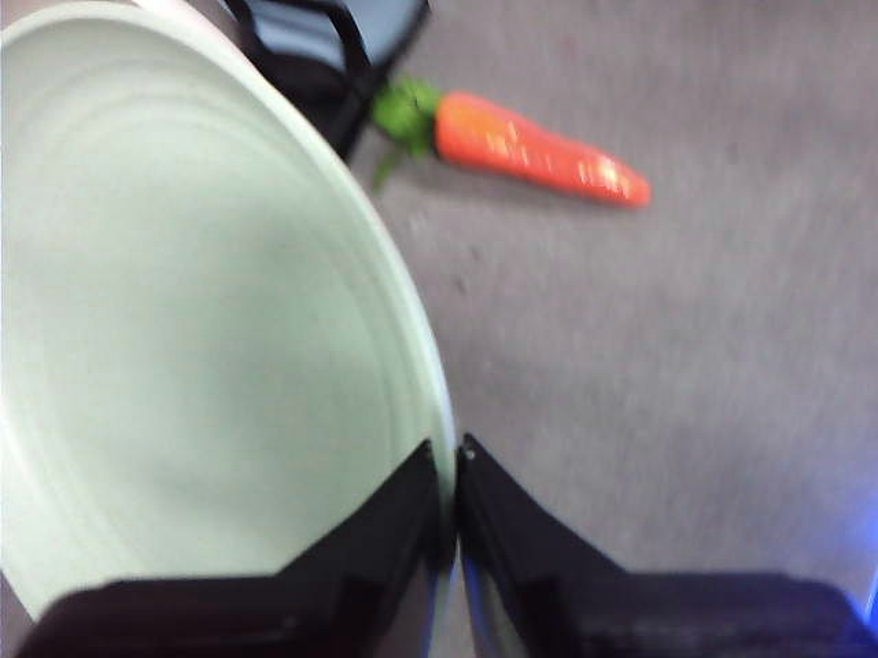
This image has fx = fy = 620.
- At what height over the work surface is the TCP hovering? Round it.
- I'd estimate 0.24 m.
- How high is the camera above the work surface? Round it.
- It's 0.37 m up.
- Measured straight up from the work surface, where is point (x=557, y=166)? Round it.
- Its height is 0.02 m.
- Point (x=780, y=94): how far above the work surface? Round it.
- Its height is 0.00 m.
